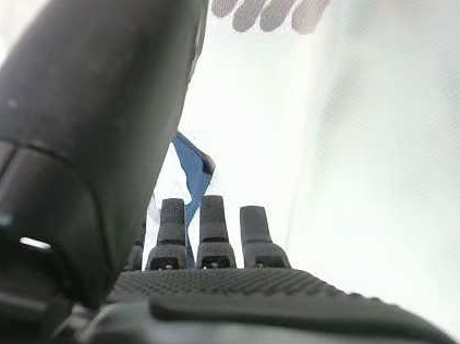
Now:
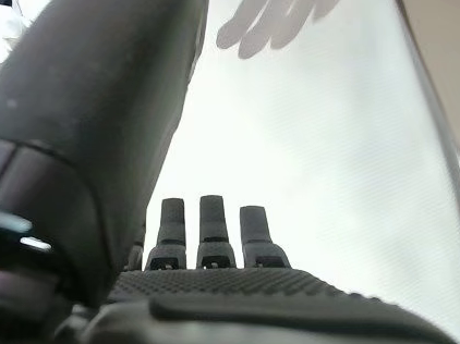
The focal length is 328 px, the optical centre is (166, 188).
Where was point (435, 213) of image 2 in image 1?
out of view
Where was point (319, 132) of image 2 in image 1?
out of view
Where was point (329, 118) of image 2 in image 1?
out of view
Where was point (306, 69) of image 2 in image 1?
[446, 182]
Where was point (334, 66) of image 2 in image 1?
out of view
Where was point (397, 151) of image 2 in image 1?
out of view
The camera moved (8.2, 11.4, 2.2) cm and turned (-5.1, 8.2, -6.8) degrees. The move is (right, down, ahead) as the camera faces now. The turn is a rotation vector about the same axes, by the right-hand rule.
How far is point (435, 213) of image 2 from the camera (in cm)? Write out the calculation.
Match in image 1: out of view, so can't triangulate
Estimated depth ≈ 33.8 cm
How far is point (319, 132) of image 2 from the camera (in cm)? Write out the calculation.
Match in image 1: out of view, so can't triangulate
Estimated depth ≈ 33.3 cm
